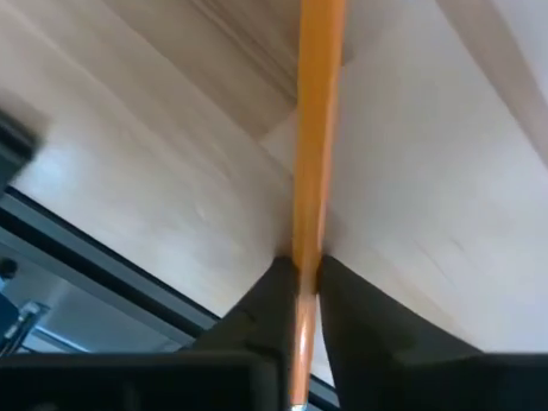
What distance is the thin orange pencil located at (314, 134) from the camera at?
2.8in
Let me know the depth of the spot at pixel (504, 144).
3.0in
Tell me how far it is between the spot at pixel (526, 19) and the thin orange pencil located at (314, 134).
1.5in
How far is the spot at pixel (291, 215) located from the spot at pixel (290, 168)?
0.5in
